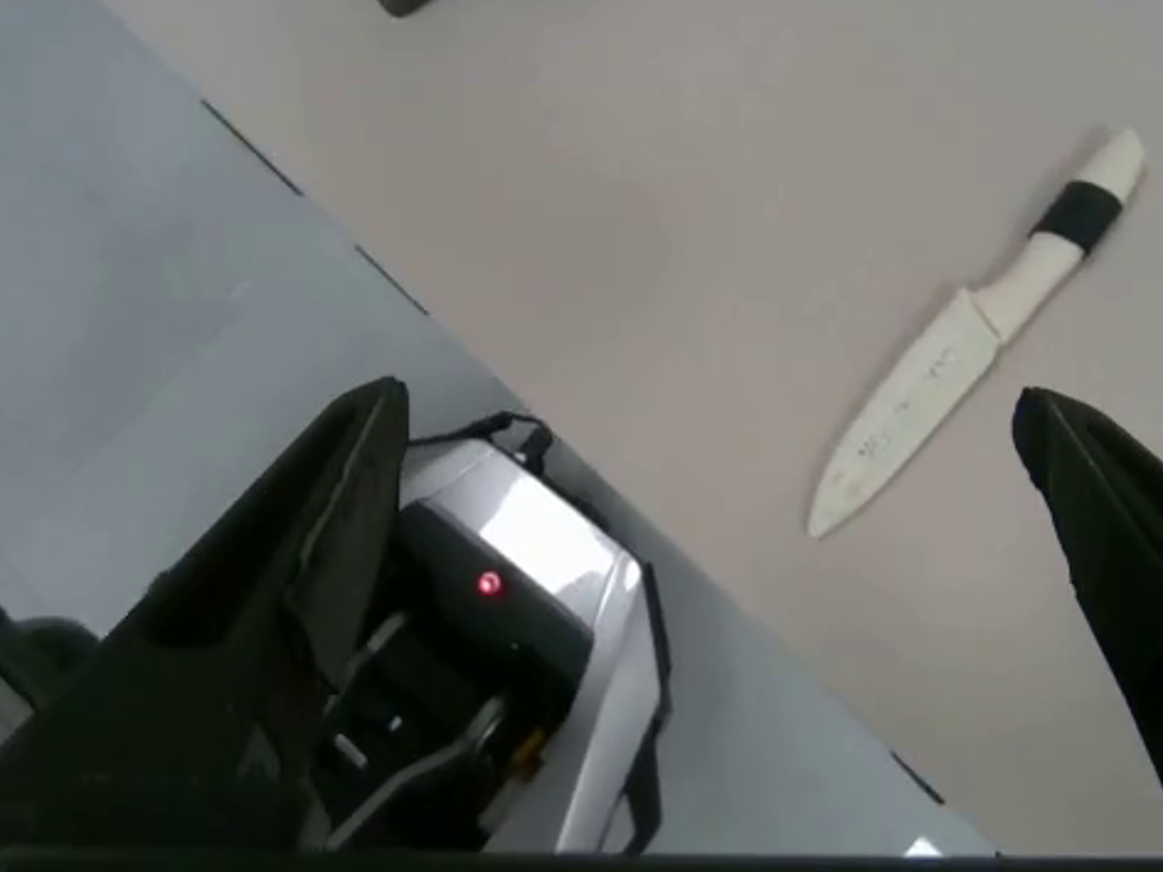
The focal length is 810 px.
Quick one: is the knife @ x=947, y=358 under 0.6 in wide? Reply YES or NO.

NO.

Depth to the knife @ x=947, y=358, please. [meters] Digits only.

0.333

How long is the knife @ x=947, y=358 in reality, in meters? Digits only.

0.216

